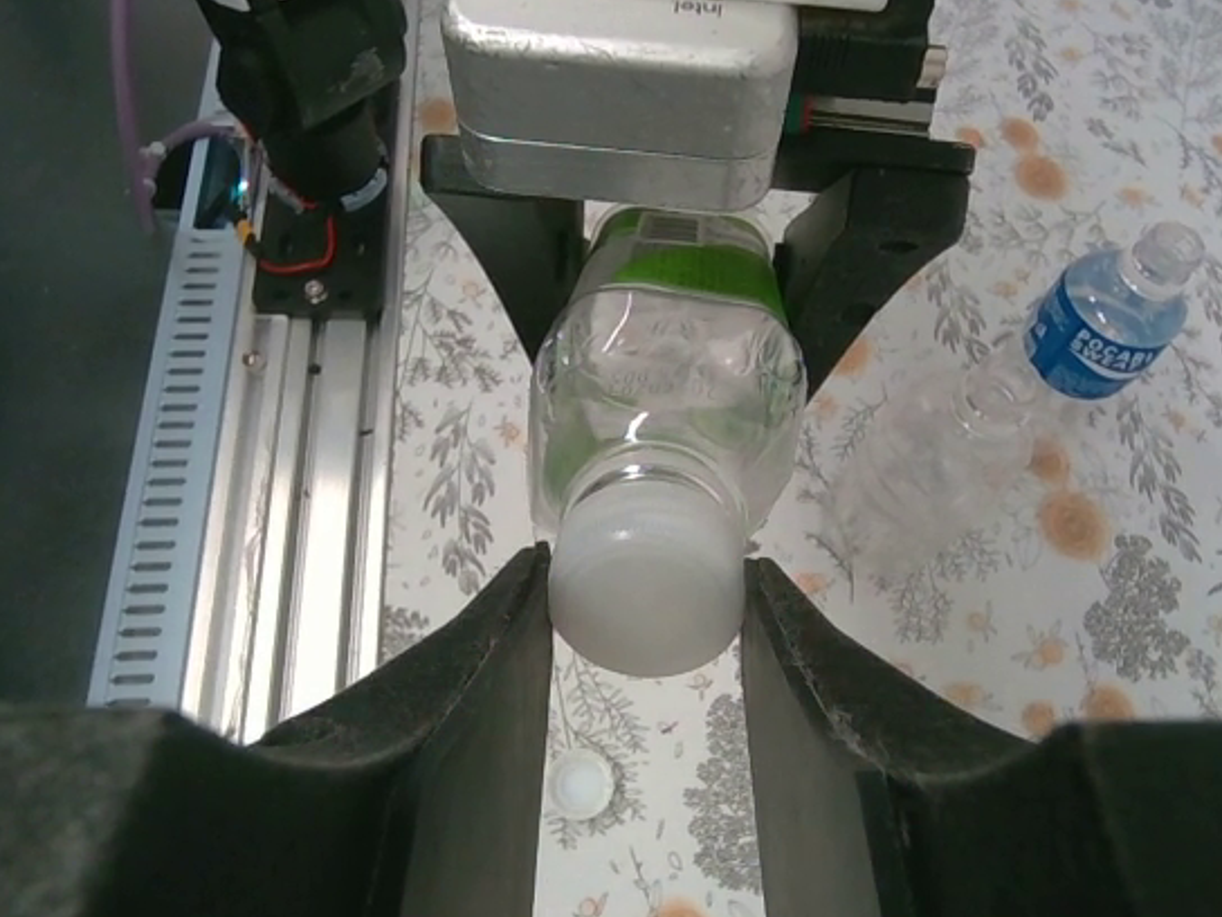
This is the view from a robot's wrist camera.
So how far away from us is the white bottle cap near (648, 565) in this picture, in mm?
136 mm.
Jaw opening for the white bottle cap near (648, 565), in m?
0.030 m.
